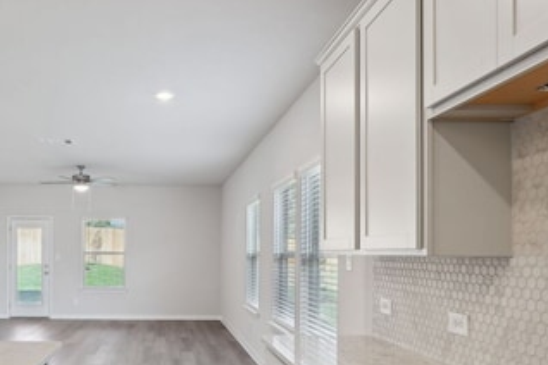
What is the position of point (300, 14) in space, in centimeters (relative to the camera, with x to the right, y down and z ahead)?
(12, -96, 316)

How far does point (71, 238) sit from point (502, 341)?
910cm

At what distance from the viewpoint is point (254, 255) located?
7.26m

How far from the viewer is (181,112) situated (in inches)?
196

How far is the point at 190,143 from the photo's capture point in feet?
20.9

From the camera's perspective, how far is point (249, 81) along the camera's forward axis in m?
4.22

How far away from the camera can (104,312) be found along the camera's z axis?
9.45 meters

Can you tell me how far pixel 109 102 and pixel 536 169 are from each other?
11.8 feet

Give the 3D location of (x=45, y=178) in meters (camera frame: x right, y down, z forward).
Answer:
(-4.24, -0.12, 8.66)

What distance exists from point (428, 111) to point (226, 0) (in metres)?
1.52

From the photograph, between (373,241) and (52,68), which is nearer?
(373,241)

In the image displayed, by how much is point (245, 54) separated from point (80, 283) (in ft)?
24.5

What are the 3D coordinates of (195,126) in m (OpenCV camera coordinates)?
(-0.89, -0.61, 5.53)

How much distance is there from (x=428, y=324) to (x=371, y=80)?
43.6 inches

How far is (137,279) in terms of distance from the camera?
382 inches

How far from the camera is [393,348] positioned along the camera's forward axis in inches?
99.2

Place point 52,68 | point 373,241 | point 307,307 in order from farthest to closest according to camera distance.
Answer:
point 307,307 → point 52,68 → point 373,241

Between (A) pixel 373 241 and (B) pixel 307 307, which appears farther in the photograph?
(B) pixel 307 307

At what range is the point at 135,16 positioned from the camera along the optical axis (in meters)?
2.95

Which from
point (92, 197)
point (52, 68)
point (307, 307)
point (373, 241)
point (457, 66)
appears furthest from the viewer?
point (92, 197)

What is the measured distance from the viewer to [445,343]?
2.22 m

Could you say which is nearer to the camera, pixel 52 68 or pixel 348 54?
pixel 348 54

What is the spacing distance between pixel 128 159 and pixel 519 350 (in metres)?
6.21
